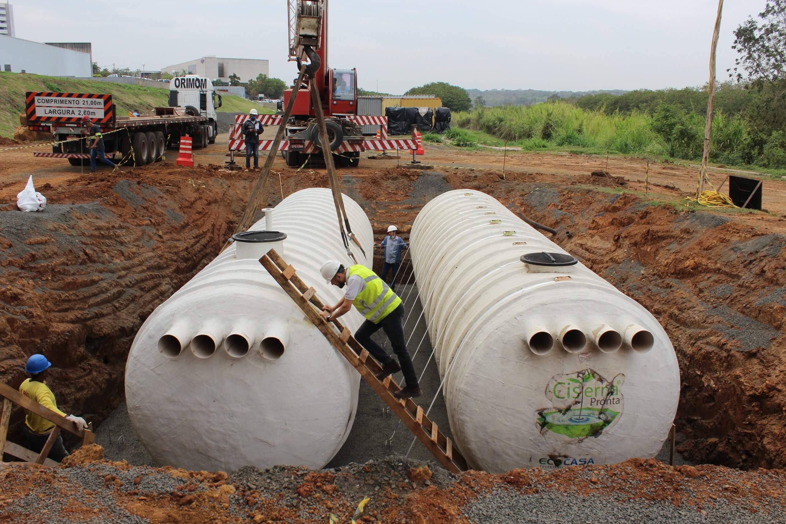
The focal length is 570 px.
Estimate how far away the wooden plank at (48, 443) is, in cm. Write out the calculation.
Edges: (58, 425), (38, 464)
Physical span ≈ 39.0 cm
Span in pixels = √((58 - 38)² + (464 - 425)²) = 44 px
Depth = focal length × physical span / span in pixels = 570 × 39.0 / 44 = 505.2 cm
